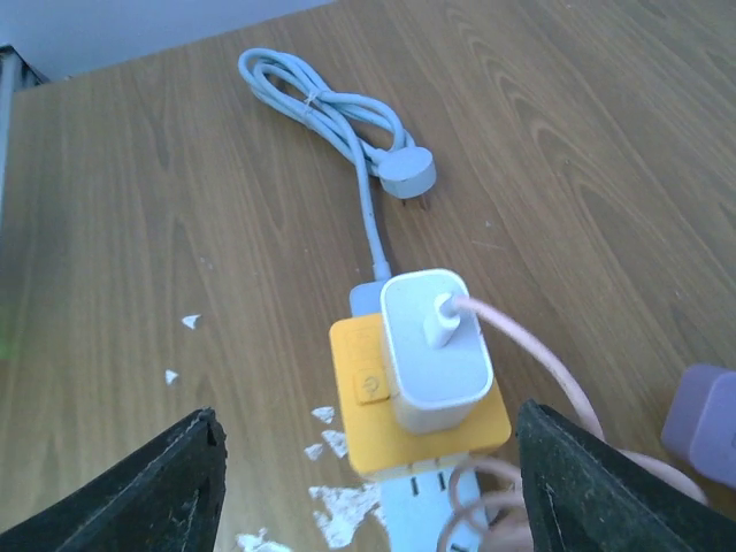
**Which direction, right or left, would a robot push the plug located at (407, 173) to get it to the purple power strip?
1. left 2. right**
2. right

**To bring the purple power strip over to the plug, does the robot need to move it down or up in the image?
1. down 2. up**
2. up

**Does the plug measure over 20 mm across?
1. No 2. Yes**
2. Yes

